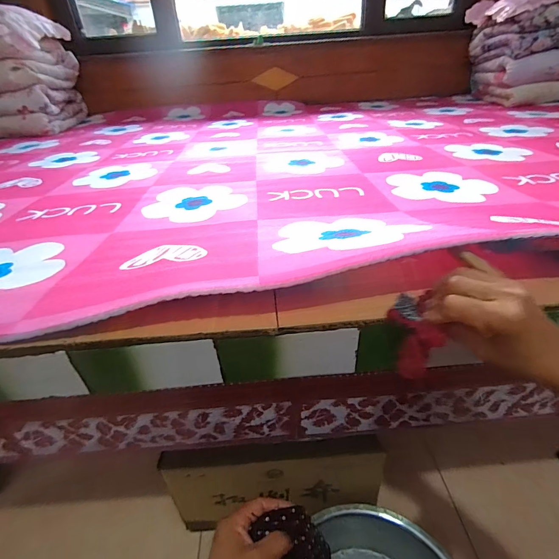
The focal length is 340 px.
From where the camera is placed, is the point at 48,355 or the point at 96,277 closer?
the point at 48,355

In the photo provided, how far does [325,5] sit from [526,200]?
221.0cm

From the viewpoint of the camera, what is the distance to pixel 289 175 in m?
0.829

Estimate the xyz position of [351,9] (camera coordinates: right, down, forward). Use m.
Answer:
(0.451, -1.688, 2.130)

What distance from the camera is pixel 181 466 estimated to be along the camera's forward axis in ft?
2.184

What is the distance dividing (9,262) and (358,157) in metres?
0.830

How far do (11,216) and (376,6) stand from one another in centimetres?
200.4

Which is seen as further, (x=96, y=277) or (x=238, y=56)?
(x=238, y=56)

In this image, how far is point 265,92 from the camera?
1.815 meters

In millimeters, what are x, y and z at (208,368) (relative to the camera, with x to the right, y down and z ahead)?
(-84, 106, 403)

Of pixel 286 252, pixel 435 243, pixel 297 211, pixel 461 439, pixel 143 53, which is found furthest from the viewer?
pixel 143 53

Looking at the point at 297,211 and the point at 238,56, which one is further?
the point at 238,56

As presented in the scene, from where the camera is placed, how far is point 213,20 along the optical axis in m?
2.136

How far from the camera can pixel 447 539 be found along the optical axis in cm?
79.4

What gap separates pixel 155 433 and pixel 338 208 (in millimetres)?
474

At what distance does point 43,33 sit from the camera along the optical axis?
4.769 feet

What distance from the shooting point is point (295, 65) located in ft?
6.489

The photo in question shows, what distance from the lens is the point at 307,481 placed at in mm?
674

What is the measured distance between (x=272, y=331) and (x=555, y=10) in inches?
78.12

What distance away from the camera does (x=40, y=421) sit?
443 millimetres

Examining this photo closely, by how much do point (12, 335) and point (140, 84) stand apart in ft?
6.226

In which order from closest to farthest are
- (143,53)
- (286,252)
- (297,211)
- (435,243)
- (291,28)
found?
(435,243), (286,252), (297,211), (143,53), (291,28)

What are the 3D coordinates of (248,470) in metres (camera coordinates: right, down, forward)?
(-0.063, 0.388, 0.691)
